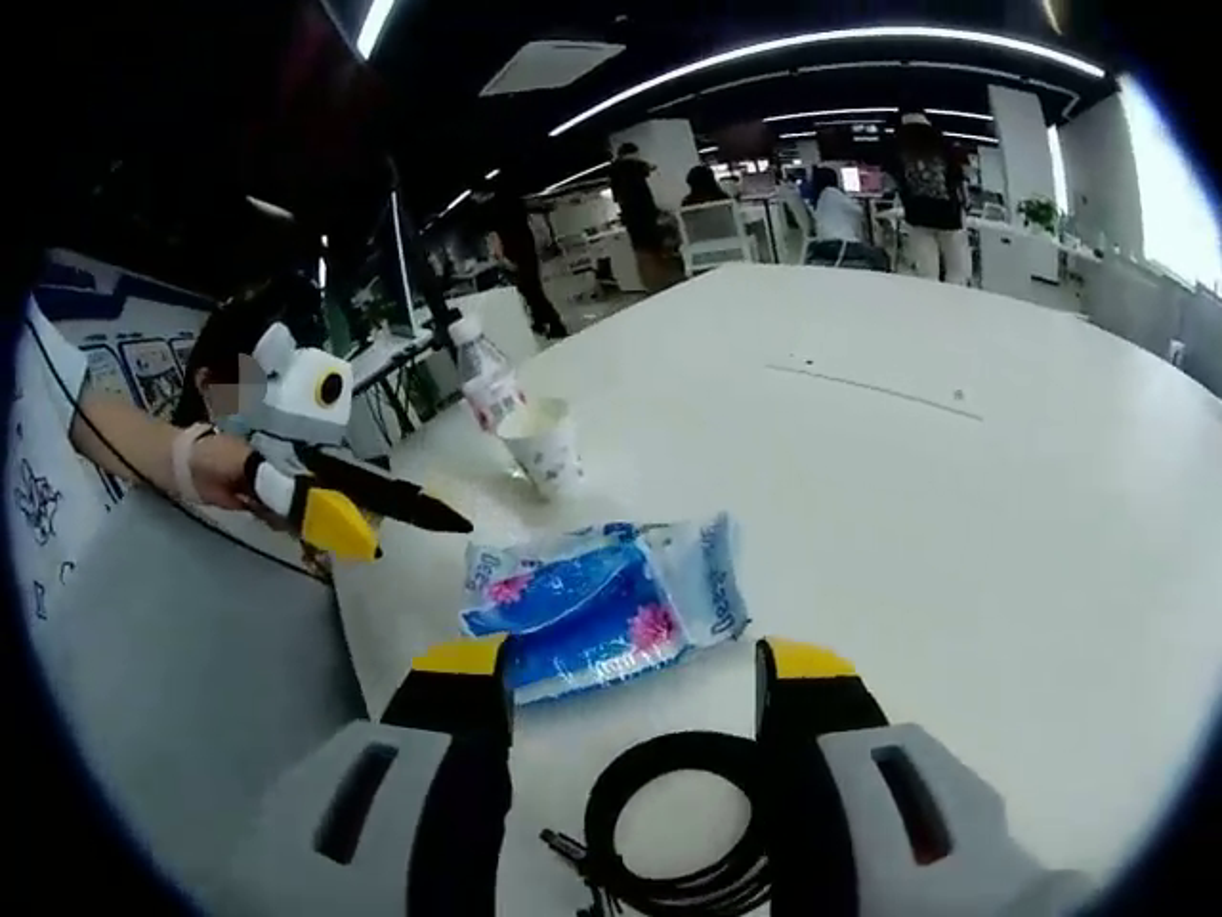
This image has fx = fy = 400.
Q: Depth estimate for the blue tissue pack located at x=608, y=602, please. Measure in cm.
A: 23.7 centimetres.
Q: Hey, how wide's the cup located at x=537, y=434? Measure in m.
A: 0.057 metres.
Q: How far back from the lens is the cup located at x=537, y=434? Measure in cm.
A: 32.7 centimetres.
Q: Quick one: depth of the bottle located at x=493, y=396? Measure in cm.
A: 37.2 centimetres.
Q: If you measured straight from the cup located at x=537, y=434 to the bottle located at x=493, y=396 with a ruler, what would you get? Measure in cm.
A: 8.3 centimetres.
